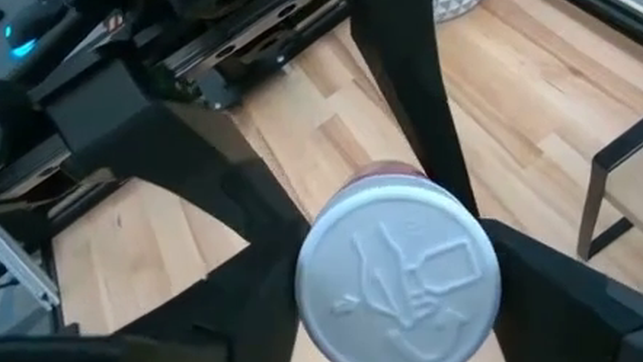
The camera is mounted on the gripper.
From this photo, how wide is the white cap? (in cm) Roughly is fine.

4

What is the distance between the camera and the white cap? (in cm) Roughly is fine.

9

